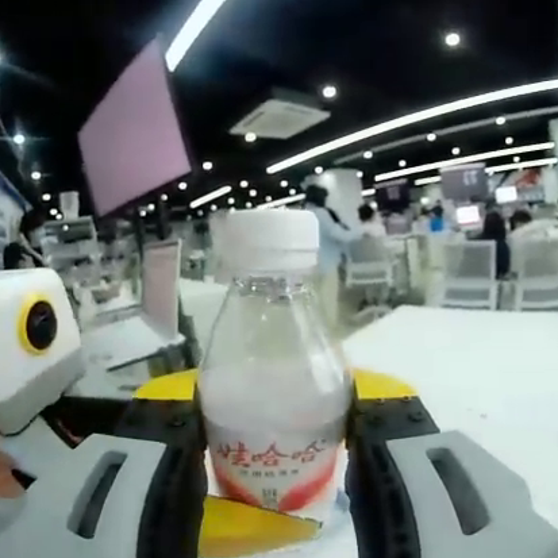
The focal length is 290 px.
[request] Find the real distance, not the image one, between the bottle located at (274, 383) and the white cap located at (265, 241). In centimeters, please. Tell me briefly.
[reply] About 4.1 centimetres apart.
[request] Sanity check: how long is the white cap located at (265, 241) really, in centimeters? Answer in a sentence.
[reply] I'd put the white cap located at (265, 241) at 2.9 centimetres.
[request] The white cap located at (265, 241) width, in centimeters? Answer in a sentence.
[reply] That'd be about 1.8 centimetres.
